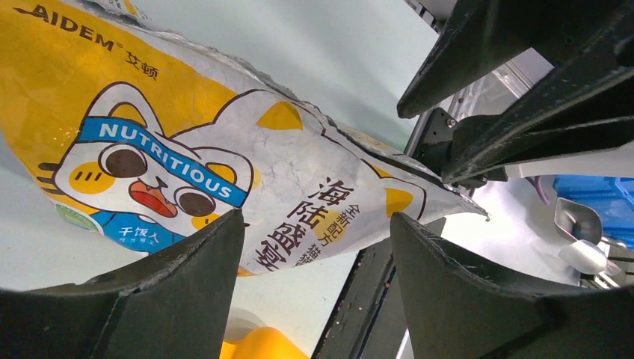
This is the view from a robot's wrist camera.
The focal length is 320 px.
Of the pair the bag near 284,179 and point 511,19, the one farther out is the bag near 284,179.
Relative to the camera, point 524,28 sits at a depth of 6.0 in.
In this image, point 35,104 is behind point 37,309 by roughly 4.4 in.
